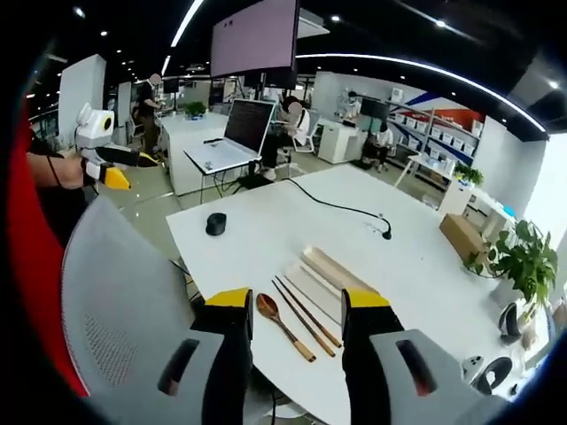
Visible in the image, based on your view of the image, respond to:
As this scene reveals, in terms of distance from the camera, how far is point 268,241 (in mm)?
553

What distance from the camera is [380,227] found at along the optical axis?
27.53 inches

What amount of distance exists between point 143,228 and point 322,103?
648.5 centimetres

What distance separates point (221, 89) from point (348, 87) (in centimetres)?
443.0

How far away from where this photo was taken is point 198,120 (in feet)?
8.587

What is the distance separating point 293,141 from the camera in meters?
2.581

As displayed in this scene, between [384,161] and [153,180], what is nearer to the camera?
[153,180]

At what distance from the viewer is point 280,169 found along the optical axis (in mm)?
3179

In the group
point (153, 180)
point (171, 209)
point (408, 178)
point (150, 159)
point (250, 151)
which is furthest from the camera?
point (408, 178)

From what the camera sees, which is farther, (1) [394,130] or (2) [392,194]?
(1) [394,130]

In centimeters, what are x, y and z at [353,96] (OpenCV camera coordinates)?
(203.0, -370.5, 528.9)

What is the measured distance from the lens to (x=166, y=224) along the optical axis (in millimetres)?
1669

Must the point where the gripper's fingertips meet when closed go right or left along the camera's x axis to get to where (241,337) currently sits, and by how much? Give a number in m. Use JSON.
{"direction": "left", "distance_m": 0.033}

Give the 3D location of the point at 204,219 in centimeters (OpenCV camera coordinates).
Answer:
(-30.4, 4.1, 58.7)

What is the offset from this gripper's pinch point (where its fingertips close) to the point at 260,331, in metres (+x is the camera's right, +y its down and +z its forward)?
(-0.077, 0.196, 0.186)

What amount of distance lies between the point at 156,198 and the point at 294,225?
89.96 inches

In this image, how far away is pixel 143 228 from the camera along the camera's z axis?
60.06 inches

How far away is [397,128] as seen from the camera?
17.175ft

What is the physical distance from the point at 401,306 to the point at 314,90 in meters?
7.144

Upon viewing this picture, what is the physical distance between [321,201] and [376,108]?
453.6 cm

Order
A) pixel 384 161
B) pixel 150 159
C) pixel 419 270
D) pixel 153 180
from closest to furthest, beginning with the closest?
1. pixel 150 159
2. pixel 419 270
3. pixel 153 180
4. pixel 384 161

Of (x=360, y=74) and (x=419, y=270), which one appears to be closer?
(x=419, y=270)

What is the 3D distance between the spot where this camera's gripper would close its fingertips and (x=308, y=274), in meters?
0.357

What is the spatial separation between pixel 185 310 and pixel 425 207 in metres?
1.276

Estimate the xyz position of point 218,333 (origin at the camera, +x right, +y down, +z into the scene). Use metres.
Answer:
(-0.031, 0.052, 0.060)

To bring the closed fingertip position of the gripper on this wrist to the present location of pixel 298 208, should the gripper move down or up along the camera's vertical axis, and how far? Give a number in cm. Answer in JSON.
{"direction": "up", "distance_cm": 5.0}

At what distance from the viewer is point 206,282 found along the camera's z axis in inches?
15.30
